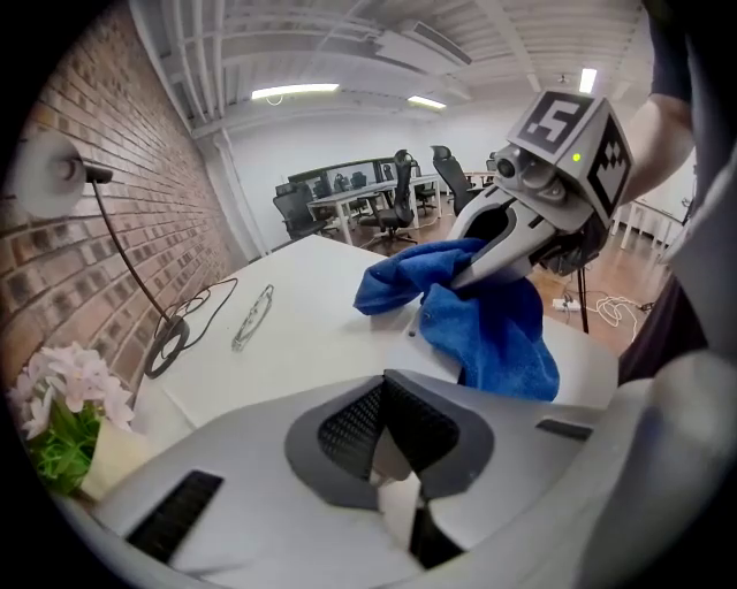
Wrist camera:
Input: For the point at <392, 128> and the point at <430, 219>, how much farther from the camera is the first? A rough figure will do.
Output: It's 0.5 meters deeper.
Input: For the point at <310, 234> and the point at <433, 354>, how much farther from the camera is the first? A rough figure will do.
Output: It's 2.3 meters deeper.
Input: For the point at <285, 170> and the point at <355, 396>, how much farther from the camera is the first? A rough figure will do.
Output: It's 2.7 meters deeper.
